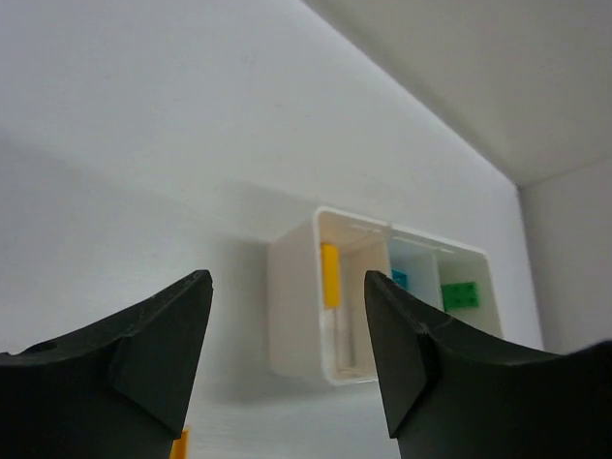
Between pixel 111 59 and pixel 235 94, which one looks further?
pixel 235 94

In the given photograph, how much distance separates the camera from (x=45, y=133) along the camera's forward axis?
0.934 feet

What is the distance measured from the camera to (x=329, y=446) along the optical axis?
1.188 ft

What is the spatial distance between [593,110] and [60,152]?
33.46 inches

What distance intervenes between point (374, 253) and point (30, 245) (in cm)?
30.2

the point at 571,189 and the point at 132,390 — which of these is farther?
the point at 571,189

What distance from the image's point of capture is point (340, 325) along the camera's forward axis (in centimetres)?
41.0

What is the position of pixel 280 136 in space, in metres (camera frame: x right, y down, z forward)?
(-0.030, -0.109, 0.442)

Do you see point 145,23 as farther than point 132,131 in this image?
Yes

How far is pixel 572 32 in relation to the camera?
0.574 m

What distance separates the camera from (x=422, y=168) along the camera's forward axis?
2.074 feet

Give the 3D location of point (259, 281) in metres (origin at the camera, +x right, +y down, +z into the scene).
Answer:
(-0.045, 0.050, 0.367)

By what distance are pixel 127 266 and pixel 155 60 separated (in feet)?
0.670

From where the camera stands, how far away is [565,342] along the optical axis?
0.748 meters

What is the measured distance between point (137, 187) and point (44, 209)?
70mm

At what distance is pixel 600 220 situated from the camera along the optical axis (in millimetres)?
777

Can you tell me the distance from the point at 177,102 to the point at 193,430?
0.957ft

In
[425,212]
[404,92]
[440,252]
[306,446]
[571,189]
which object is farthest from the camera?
[571,189]

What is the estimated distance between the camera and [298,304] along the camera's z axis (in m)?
0.310

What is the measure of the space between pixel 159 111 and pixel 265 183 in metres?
0.124

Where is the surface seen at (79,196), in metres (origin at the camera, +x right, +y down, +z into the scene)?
(-0.172, -0.025, 0.287)

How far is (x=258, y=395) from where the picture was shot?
1.089ft

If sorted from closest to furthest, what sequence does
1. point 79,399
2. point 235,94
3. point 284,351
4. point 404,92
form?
point 79,399 → point 284,351 → point 235,94 → point 404,92
